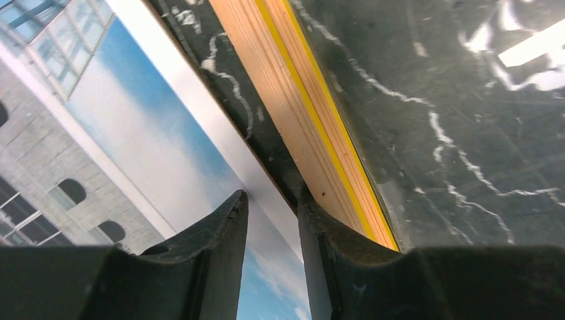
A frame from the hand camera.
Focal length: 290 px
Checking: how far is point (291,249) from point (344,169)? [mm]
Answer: approx. 60 mm
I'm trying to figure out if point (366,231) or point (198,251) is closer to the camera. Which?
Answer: point (198,251)
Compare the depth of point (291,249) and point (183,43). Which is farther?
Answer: point (291,249)
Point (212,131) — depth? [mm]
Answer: approx. 137 mm
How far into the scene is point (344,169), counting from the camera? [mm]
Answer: approx. 128 mm
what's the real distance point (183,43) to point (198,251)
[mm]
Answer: approx. 93 mm
